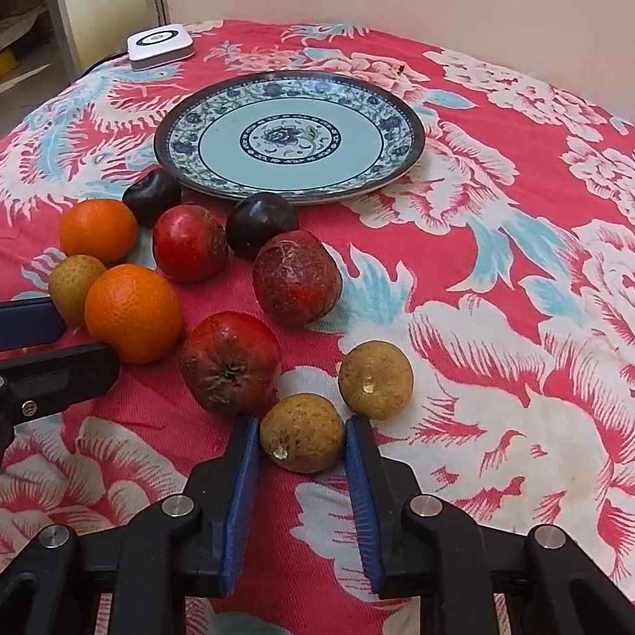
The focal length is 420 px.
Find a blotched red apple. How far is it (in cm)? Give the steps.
Position in the image: (230, 362)
Edge pixels: (229, 311), (229, 419)
Span in pixels = 419 - 311 = 108 px
Physical span ≈ 3.2 cm
Depth = focal length · physical span / span in pixels = 420 · 3.2 / 108 = 12.4 cm
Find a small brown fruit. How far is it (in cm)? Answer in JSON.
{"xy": [301, 431], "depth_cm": 11.0}
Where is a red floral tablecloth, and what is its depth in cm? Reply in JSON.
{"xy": [605, 288], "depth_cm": 16.4}
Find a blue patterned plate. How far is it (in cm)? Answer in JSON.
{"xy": [196, 129], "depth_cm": 22.2}
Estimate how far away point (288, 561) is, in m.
0.11
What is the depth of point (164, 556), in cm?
6.2
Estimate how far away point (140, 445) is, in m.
0.13
